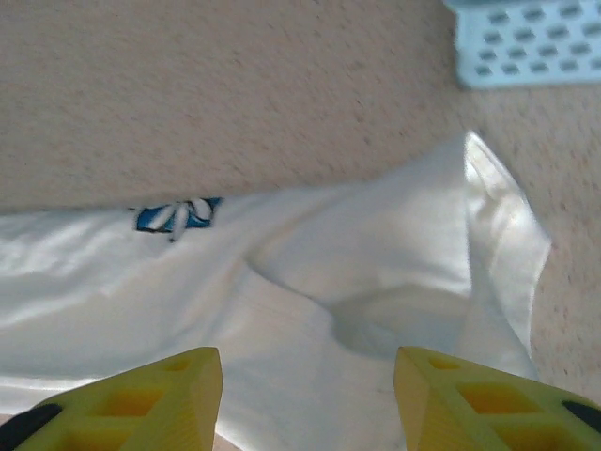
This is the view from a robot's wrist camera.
[request] Tell me whether the logo seen at 175,215 is closer to the camera than the spot at 146,137. (yes/no)
[reply] yes
[request] Who's farther from the camera here, the t-shirt seen at 376,272 or the spot at 178,283?
[reply] the spot at 178,283
[request] Is it the case that the spot at 75,259 lies farther from the camera than the spot at 541,356? (yes/no)
[reply] yes
[request] Which of the spot at 534,188 and the spot at 6,213 is the camera farther from?
[reply] the spot at 6,213
[request] For this image, determine the depth of the spot at 571,339.
[reply] approx. 20.0 centimetres
[request] Between the logo seen at 175,215 and the t-shirt seen at 376,272, what's the distance?
[reply] approx. 15.1 centimetres
[request] Length of the straight line joining the spot at 146,137 and the spot at 178,283?
[reply] approx. 13.5 centimetres
[request] How much distance lies between the spot at 534,188 and the spot at 541,356, point to point?
[reply] approx. 9.8 centimetres
